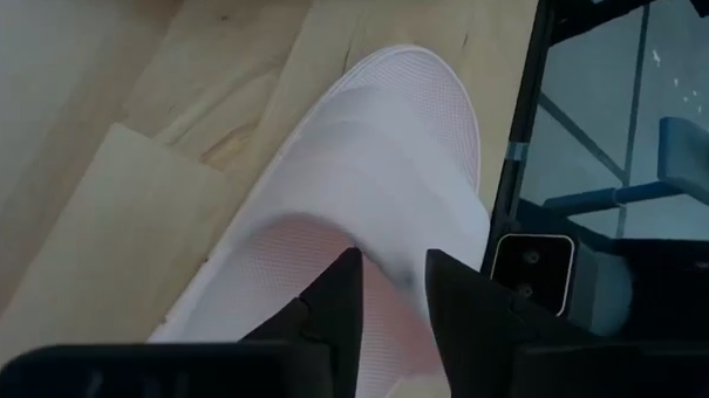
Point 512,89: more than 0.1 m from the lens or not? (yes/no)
yes

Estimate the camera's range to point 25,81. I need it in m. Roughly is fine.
0.13

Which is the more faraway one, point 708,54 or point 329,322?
point 708,54

